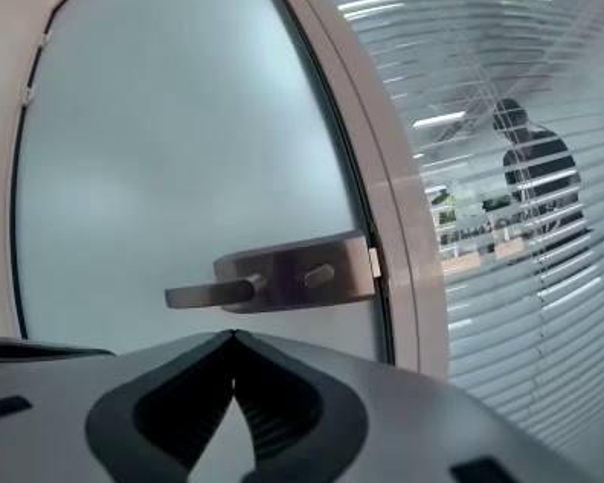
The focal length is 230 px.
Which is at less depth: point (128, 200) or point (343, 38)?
point (343, 38)

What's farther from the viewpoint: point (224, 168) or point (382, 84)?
point (224, 168)

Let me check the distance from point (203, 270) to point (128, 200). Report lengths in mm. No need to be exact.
177 mm

